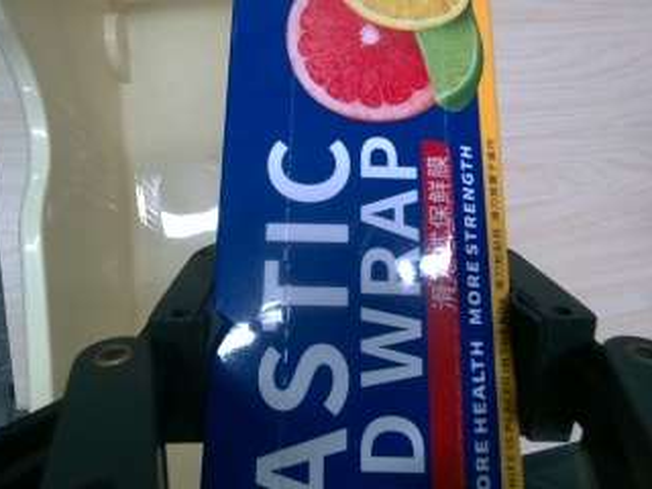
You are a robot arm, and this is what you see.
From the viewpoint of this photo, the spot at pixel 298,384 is 0.077 m away.
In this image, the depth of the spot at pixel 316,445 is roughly 0.075 m.
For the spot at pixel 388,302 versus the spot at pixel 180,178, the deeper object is the spot at pixel 180,178.
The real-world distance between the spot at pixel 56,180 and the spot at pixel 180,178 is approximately 0.143 m.
